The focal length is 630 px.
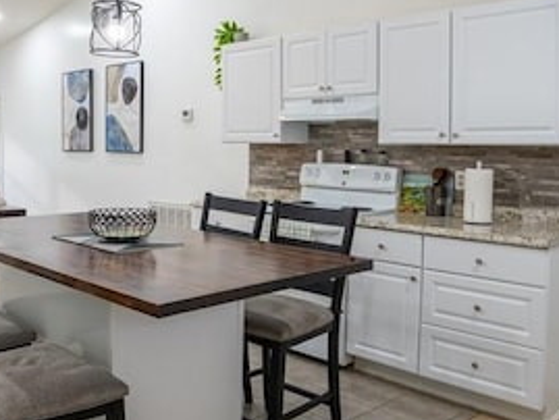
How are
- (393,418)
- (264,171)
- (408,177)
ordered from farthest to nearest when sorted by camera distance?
(264,171)
(408,177)
(393,418)

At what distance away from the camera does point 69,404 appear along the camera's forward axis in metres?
1.71

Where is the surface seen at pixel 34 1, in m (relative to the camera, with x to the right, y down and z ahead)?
(-2.65, -2.27, 6.28)

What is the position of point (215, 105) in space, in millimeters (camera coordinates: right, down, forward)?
(-535, -852, 4973)

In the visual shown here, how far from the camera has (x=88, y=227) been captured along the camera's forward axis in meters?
2.82

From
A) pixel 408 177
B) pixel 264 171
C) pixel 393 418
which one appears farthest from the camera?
pixel 264 171

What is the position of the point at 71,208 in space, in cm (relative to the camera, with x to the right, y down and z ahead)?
(-229, -1, 659)

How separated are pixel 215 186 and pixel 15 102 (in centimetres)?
392

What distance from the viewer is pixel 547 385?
3144 millimetres

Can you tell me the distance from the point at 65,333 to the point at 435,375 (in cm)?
193

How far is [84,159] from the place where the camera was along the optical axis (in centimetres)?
635

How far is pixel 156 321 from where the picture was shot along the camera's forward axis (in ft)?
6.90

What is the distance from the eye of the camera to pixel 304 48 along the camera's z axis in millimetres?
4023

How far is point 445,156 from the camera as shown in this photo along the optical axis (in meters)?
3.83

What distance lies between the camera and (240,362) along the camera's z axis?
239cm

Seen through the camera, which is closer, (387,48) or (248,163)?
(387,48)

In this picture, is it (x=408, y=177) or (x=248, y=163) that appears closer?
(x=408, y=177)

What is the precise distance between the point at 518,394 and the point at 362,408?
0.69 meters

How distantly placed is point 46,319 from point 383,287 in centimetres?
183

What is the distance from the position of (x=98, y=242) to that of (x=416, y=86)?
204 cm

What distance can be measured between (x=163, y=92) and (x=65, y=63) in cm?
183

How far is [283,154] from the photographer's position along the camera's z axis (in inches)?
180

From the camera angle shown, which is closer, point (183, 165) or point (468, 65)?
point (468, 65)
